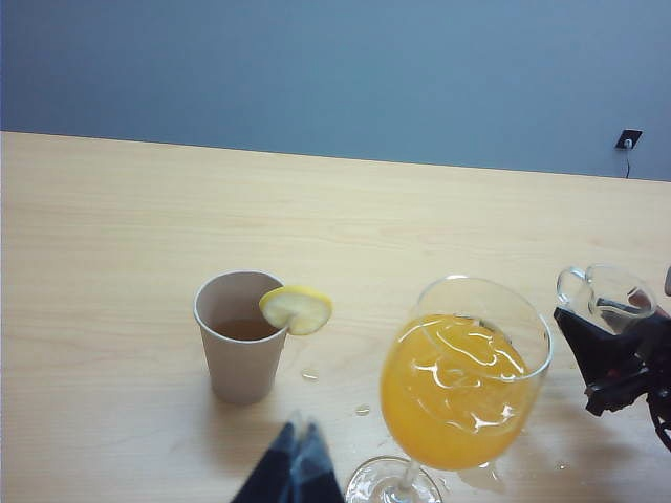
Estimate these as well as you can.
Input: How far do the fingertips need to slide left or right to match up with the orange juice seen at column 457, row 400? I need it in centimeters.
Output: 6.5 cm to the right
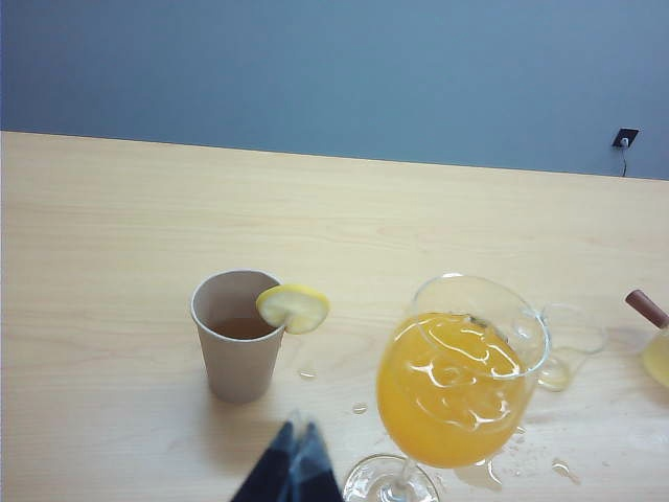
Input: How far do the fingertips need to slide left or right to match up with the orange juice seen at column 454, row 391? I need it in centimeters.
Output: 6.4 cm to the right
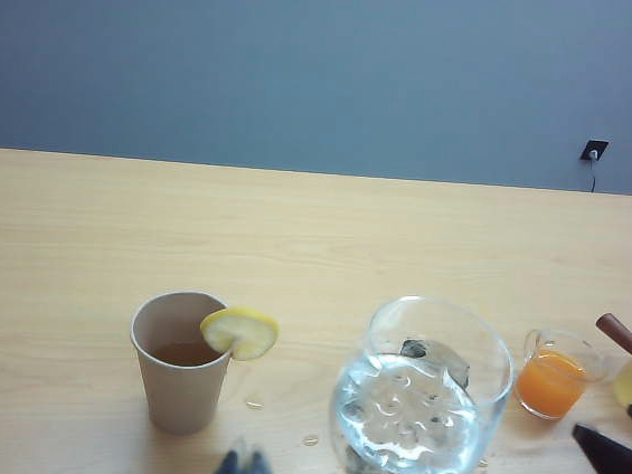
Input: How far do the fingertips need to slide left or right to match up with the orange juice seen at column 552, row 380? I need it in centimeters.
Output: 23.1 cm to the right
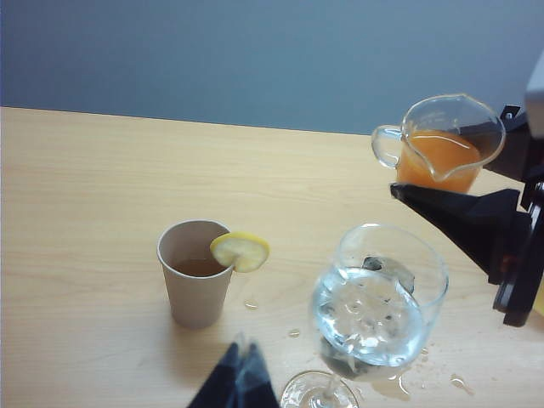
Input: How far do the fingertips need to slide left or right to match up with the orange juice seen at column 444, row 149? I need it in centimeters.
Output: 11.2 cm to the right
